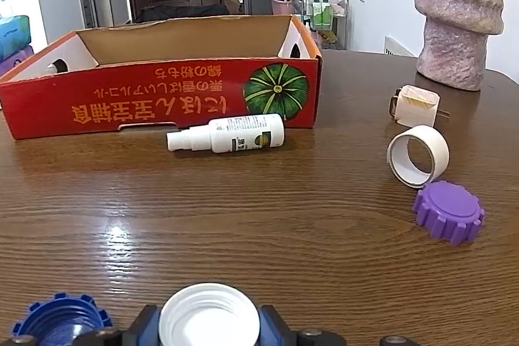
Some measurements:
Going left to right through the image, is the pink vase the first of the pink vase and the white cap at 209,337 you would count?
Answer: no
Using column numbers that increase to the right, is the column of the white spray bottle at 235,134 the bigger number compared with the purple cap at 449,212?
Answer: no
If this image were projected onto a see-through screen, is the pink vase on the left or right for viewers on the projector's side?
Answer: right
After an up-down flip of the picture, where would the tape roll sit relative to the white cap at 209,337: left or right?
Answer: right
In a selfie-style mirrored version of this photo, is the tape roll on the right side?
Answer: no
Which side of the white spray bottle at 235,134 is the blue cap at 63,324 not on, right or left?
Answer: right
